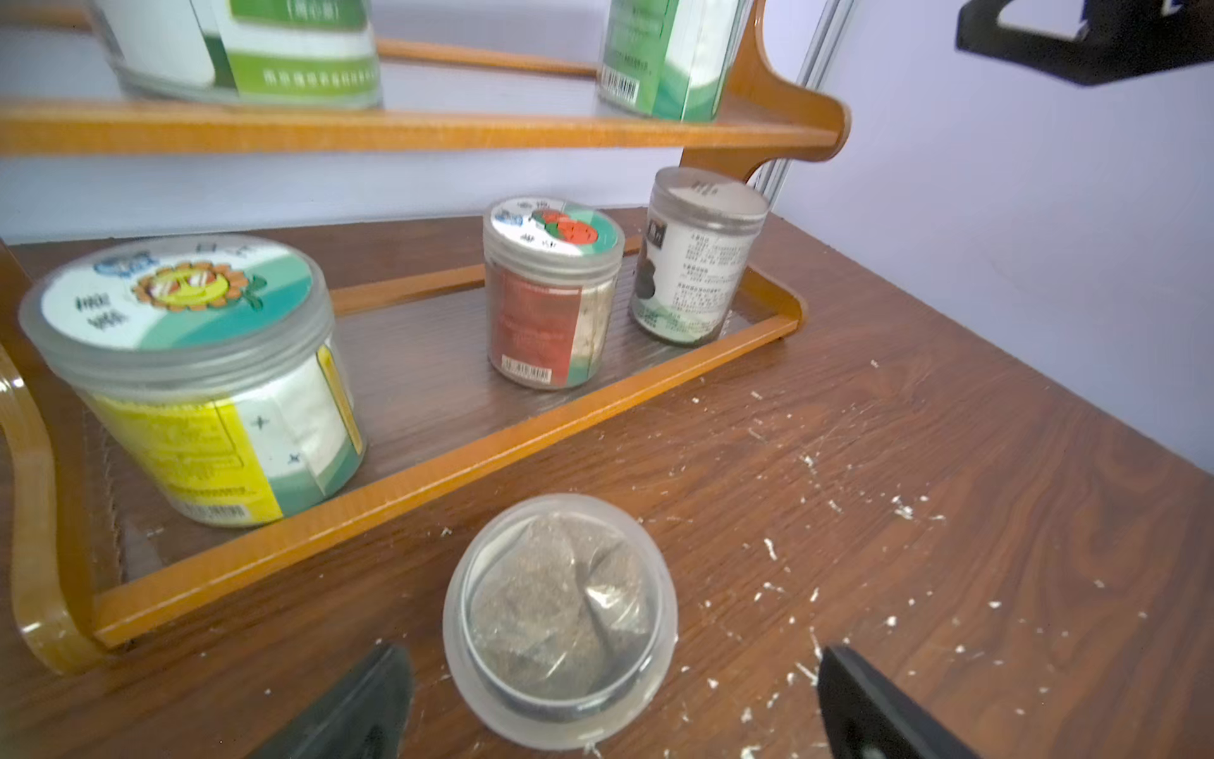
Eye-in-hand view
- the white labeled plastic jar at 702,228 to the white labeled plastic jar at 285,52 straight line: 229 mm
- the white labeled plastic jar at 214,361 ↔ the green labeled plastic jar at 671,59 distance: 255 mm
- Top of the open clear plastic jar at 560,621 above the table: 63 mm
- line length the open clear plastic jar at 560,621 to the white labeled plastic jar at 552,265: 167 mm
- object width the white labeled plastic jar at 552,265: 77 mm
